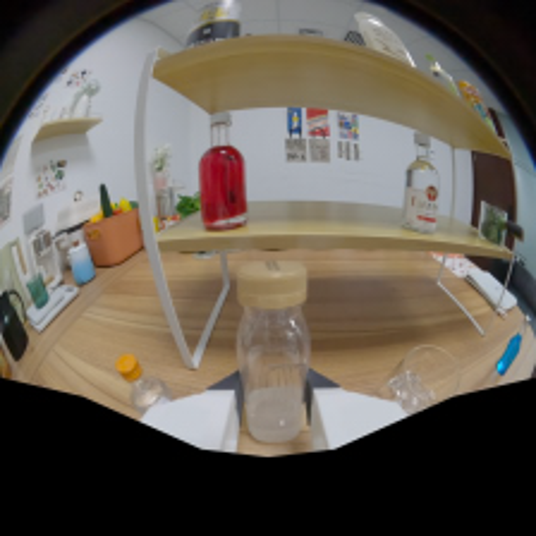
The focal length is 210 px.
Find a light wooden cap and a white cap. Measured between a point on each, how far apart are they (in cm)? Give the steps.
Light wooden cap: at (271, 283), depth ~ 8.5 cm
White cap: at (223, 118), depth ~ 13.1 cm
Difference in the image plane ~ 13.1 cm
Depth difference = 13.1 - 8.5 = 4.6 cm
Total distance = sqrt(difference in the image plane**2 + depth difference**2) = sqrt(13.1**2 + 4.6**2) = 13.9 cm
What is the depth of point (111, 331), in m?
0.266
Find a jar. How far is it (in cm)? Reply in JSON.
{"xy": [271, 338], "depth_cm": 8.9}
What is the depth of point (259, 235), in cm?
14.5
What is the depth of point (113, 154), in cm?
75.0
